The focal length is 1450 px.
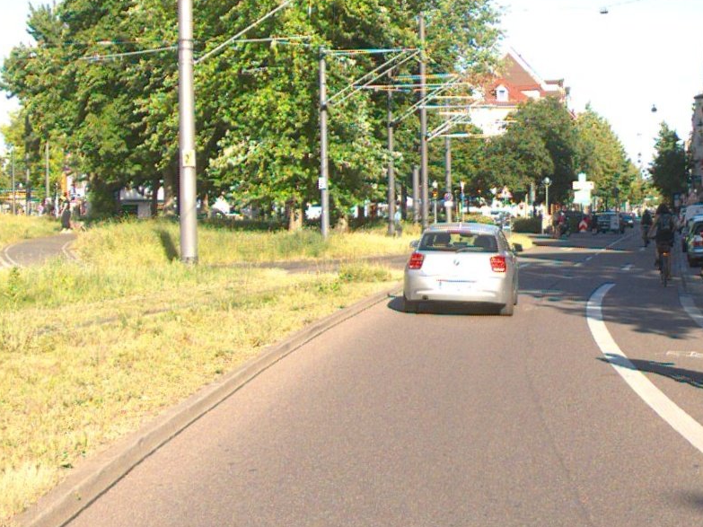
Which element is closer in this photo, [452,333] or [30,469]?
[30,469]

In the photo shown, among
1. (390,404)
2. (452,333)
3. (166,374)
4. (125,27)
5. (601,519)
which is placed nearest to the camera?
(601,519)

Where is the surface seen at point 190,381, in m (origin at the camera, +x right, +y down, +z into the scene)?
(-1.44, 1.01, 13.17)

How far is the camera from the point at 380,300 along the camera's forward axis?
1012 inches

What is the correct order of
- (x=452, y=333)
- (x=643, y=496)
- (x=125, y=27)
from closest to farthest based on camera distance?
(x=643, y=496)
(x=452, y=333)
(x=125, y=27)

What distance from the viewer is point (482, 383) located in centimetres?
1386

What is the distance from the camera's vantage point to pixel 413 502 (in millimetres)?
7953

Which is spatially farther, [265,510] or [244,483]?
[244,483]

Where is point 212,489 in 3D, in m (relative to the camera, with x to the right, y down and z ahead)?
(-0.77, 1.20, 8.17)

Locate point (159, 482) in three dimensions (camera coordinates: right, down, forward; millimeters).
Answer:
(-1098, 1198, 8427)

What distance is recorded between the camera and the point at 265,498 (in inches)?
318

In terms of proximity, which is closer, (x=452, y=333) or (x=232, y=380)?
(x=232, y=380)

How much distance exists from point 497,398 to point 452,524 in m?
5.42

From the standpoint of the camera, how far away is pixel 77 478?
796 cm

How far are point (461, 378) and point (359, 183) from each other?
42.3m

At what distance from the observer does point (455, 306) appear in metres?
24.9

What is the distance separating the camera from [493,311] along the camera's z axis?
77.4 feet

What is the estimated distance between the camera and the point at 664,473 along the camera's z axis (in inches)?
354

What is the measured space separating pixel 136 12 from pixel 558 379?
43627 mm

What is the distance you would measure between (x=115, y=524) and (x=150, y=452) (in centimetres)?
208

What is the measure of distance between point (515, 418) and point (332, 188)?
4476cm

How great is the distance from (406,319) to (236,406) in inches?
401

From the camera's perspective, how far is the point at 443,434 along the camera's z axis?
1042cm
